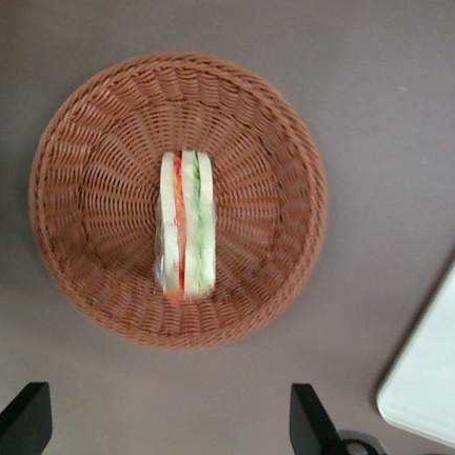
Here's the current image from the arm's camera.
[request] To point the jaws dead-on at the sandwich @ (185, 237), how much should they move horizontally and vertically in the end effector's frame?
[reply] Left: 0.3 cm, then up: 3.7 cm.
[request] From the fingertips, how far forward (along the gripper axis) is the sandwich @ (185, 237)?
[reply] ~21.1 cm.
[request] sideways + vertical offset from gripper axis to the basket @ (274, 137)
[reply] Right: 8.2 cm, then up: 12.9 cm.
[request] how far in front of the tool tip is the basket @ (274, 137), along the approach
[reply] ~26.0 cm.
